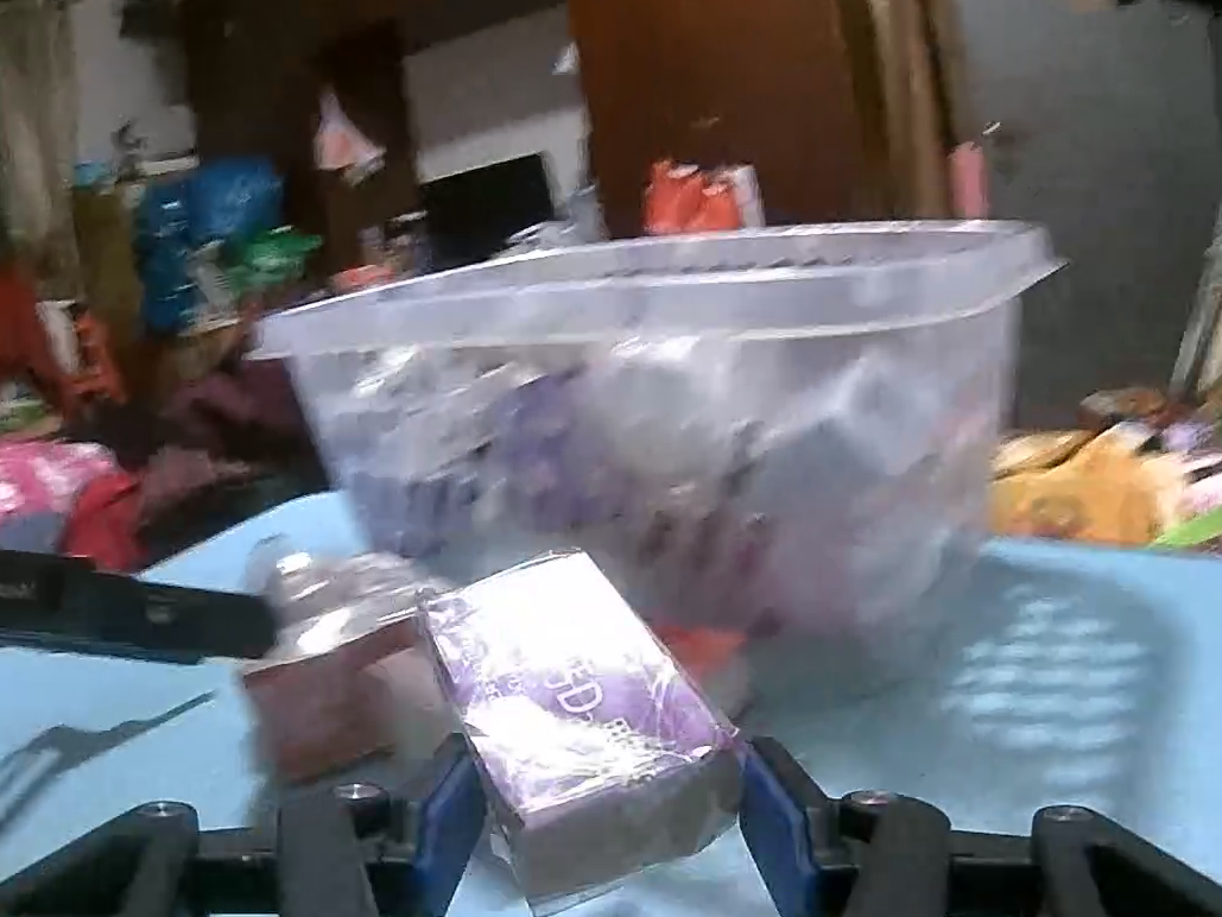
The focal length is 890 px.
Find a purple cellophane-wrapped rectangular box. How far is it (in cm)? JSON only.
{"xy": [607, 761], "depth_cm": 12.3}
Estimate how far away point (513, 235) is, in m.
2.914
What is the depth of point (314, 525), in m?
0.502
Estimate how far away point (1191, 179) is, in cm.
197.8
